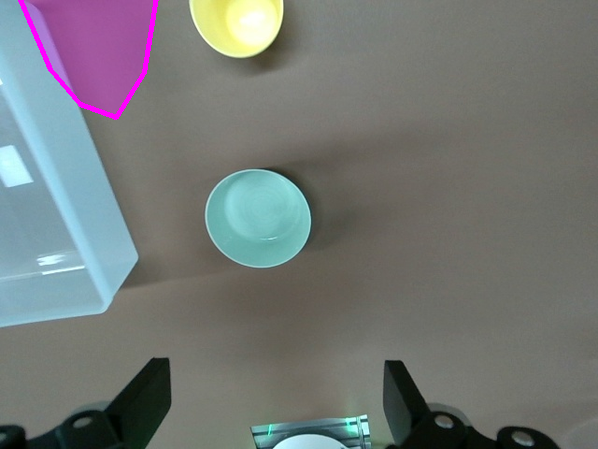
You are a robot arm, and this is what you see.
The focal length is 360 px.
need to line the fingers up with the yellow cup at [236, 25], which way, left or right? Easy: left.
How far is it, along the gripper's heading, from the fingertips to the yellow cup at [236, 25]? The yellow cup at [236, 25] is 22.6 cm ahead.
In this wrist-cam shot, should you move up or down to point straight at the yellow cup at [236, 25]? Up, in the image.
